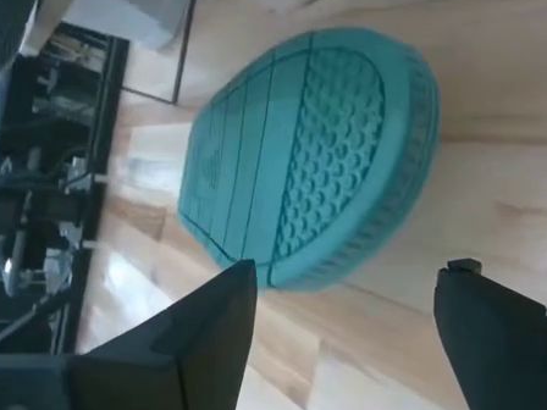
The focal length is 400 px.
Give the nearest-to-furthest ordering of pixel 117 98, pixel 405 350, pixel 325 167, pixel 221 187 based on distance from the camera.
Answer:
pixel 325 167 < pixel 405 350 < pixel 221 187 < pixel 117 98

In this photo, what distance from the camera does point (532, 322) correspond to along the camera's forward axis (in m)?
0.065

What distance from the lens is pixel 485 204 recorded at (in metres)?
0.157

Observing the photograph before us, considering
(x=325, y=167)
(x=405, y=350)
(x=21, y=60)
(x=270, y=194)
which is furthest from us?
(x=21, y=60)

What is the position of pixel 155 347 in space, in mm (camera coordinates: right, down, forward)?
(-18, 22, 62)

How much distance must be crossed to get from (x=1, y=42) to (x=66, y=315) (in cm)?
61.7

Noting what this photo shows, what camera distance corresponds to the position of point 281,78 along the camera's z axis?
15.8 cm

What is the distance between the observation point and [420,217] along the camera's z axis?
181mm

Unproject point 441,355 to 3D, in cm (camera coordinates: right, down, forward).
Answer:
(7.2, 6.5, 16.4)

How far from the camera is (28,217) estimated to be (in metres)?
0.641

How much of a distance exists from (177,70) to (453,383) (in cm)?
42.9

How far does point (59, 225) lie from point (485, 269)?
2.338 feet

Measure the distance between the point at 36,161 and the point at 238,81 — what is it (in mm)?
958

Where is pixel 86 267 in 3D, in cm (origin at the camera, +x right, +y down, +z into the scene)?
(-30.9, 10.4, 68.5)

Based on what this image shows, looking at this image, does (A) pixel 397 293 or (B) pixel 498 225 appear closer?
(B) pixel 498 225

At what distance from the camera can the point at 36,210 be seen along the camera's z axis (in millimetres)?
640

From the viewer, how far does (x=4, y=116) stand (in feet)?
3.112

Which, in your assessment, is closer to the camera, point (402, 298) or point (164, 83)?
point (402, 298)

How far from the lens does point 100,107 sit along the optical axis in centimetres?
69.8

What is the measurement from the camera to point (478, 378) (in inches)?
3.10

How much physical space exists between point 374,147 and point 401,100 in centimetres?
1.6

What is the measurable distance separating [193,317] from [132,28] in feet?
1.644

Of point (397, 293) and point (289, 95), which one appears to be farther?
point (397, 293)
